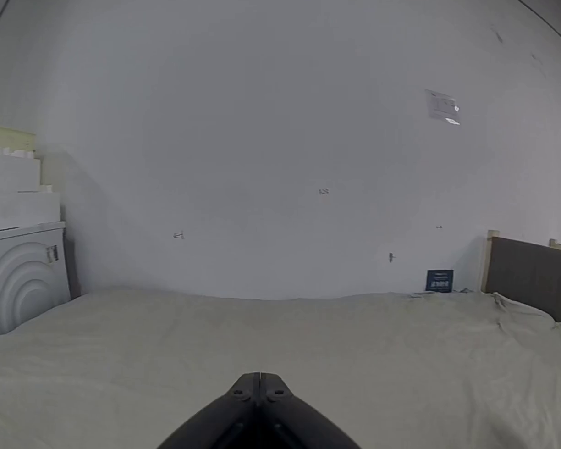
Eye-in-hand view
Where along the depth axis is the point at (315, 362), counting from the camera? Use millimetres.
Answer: Maybe 575 millimetres.
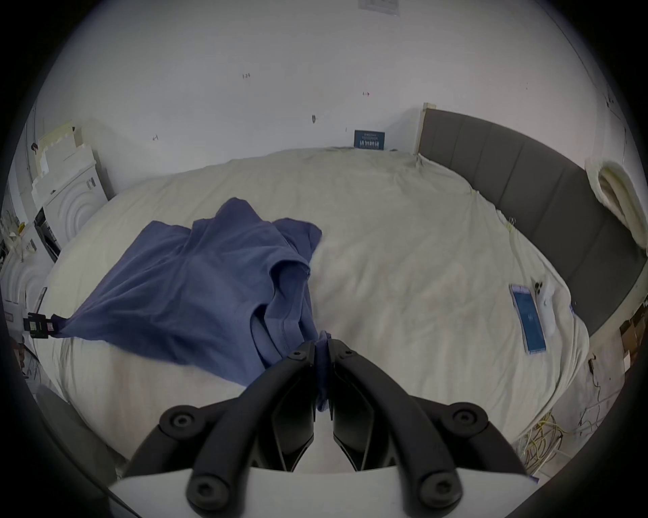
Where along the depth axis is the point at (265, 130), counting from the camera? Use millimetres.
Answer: Maybe 843 millimetres.
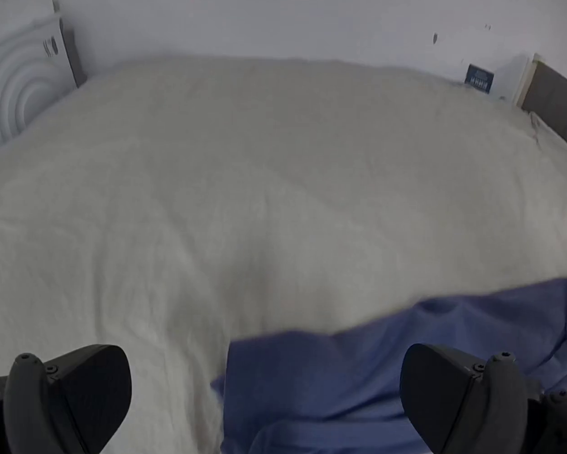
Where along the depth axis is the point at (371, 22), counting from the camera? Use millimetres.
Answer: Maybe 767 millimetres.
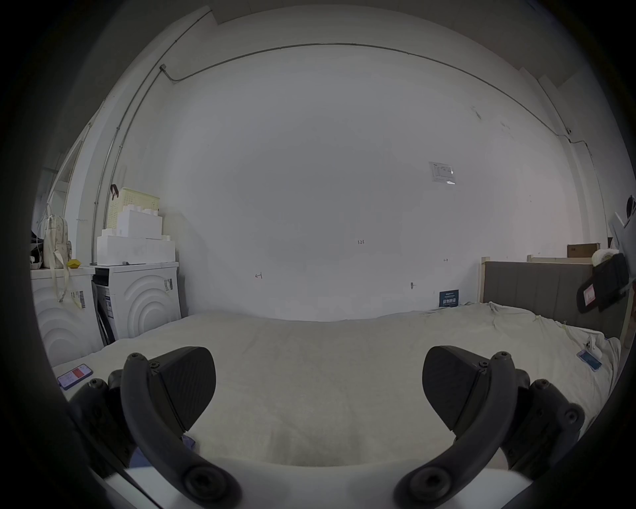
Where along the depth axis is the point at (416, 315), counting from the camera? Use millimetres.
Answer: Maybe 992 millimetres.
